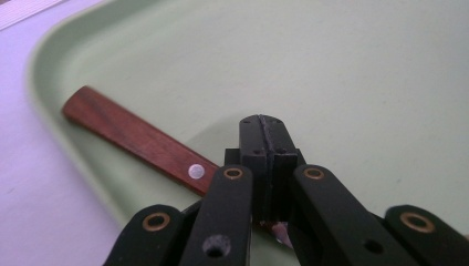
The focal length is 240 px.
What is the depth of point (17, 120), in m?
0.106
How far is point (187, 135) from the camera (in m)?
0.111
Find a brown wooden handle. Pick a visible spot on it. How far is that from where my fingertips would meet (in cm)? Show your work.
Where the fingertips would meet: pixel (255, 137), depth: about 11.2 cm
Brown wooden handle: pixel (90, 109), depth: about 9.8 cm
Ahead = object depth - fingertip depth = 9.8 - 11.2 = -1.4 cm
Right of the fingertips: about -6.9 cm
Down from the fingertips: about -1.2 cm
Distance = sqrt(ahead^2 + right^2 + down^2) = sqrt((-1.4)^2 + (-6.9)^2 + (-1.2)^2) = 7.1 cm
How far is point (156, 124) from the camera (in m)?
0.111
